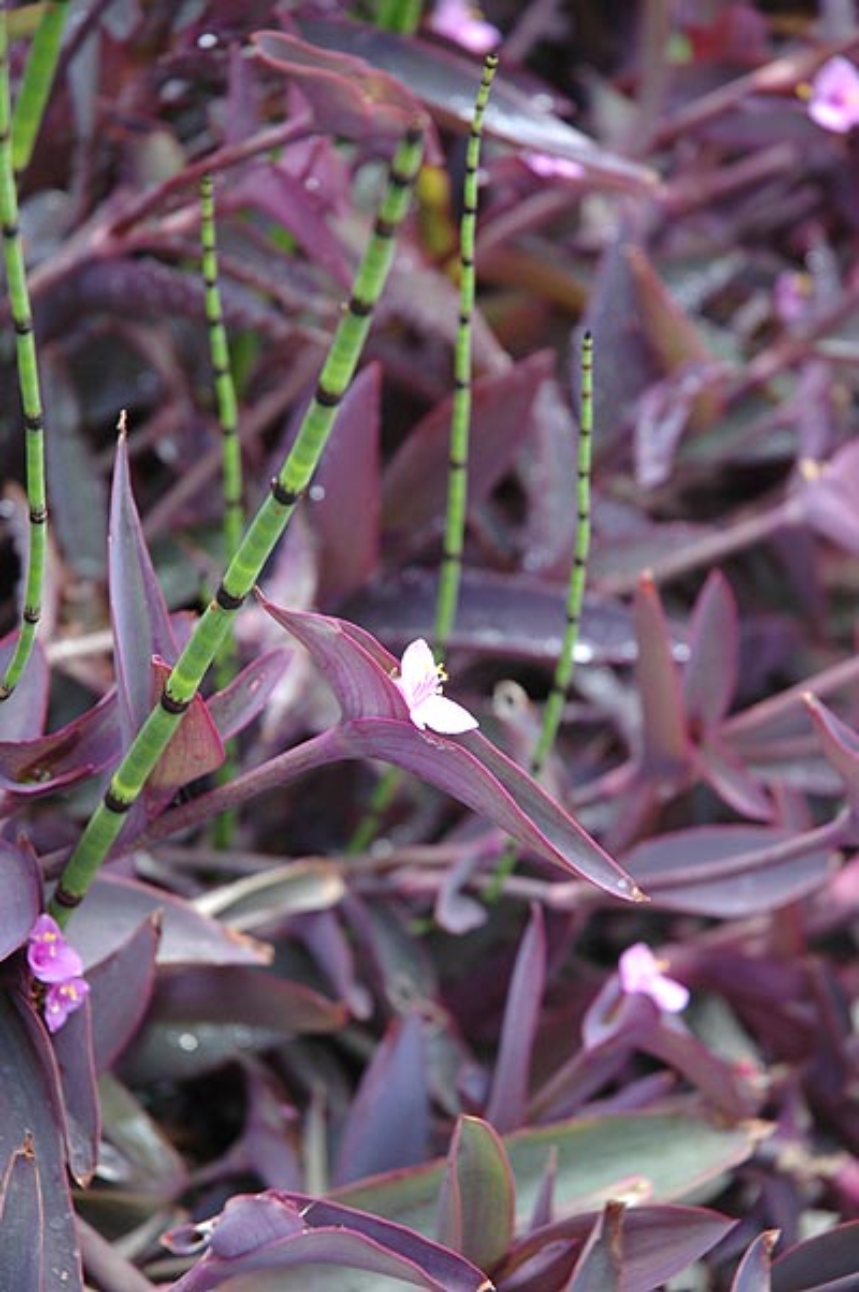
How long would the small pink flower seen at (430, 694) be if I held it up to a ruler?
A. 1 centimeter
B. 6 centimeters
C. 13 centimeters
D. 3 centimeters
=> D. 3 centimeters
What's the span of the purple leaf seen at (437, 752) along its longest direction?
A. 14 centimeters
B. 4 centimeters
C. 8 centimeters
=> A. 14 centimeters
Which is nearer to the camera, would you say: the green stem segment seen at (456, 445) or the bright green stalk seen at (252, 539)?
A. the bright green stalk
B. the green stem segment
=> A. the bright green stalk
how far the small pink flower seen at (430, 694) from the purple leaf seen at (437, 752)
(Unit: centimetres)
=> 3 centimeters
